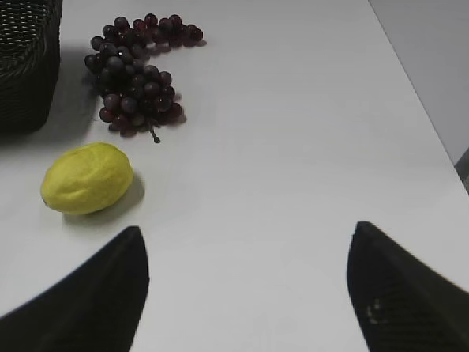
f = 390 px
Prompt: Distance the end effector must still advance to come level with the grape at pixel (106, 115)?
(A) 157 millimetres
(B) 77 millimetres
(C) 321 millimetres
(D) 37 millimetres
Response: C

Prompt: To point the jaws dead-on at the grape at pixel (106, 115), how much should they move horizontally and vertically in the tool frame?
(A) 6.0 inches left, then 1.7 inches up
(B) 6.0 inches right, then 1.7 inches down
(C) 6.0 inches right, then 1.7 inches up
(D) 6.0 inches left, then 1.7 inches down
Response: D

